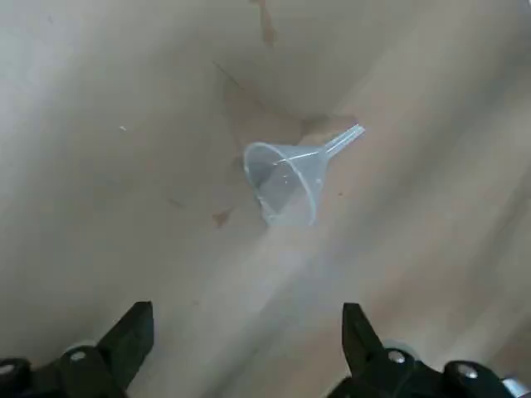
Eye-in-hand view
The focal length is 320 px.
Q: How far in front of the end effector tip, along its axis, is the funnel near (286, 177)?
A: about 0.19 m
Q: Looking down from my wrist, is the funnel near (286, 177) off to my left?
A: no
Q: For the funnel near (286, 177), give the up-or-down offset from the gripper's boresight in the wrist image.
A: up 0.05 m
